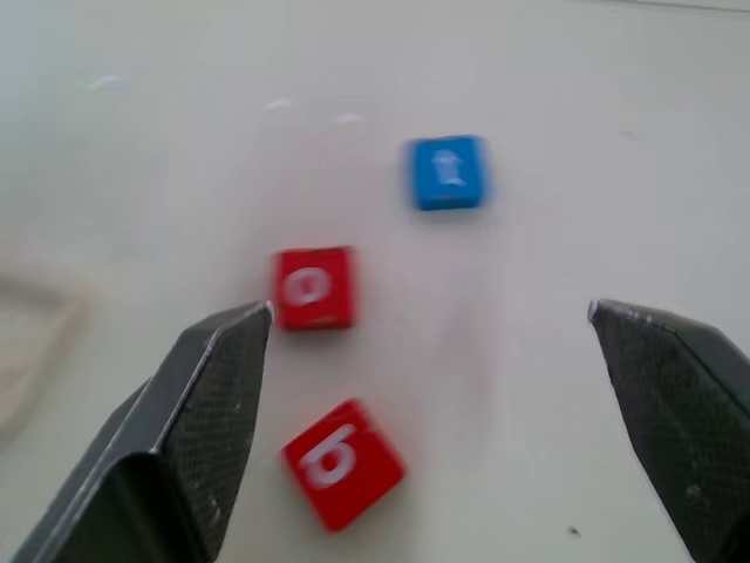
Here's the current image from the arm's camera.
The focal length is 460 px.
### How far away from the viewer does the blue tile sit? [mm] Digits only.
195

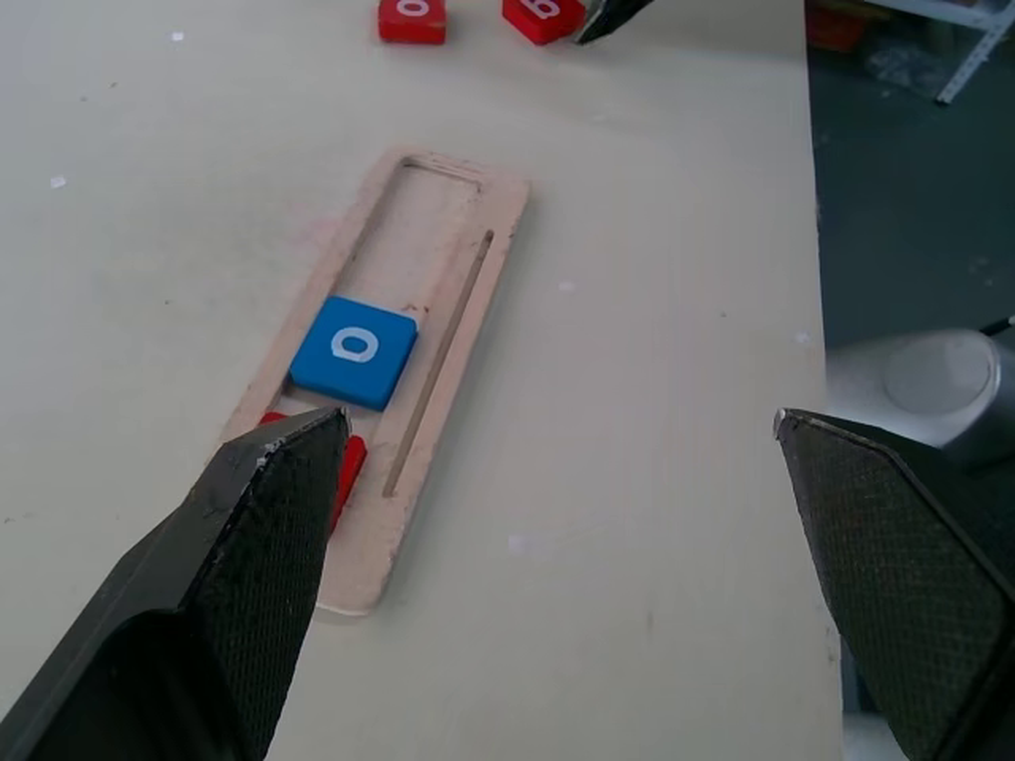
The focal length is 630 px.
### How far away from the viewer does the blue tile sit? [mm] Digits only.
195

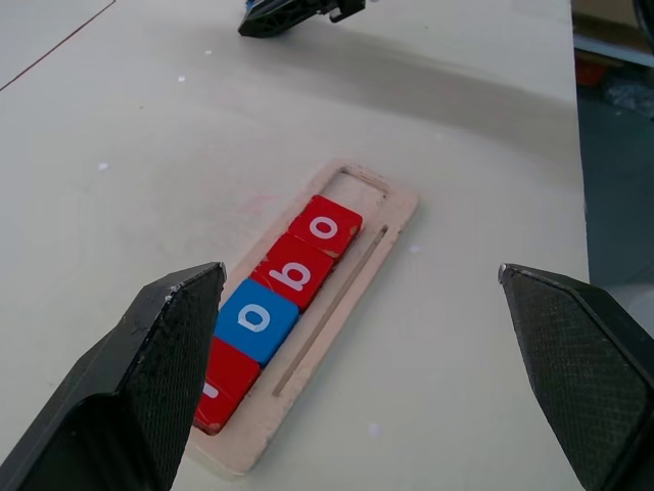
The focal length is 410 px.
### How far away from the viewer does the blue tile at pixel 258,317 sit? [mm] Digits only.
183

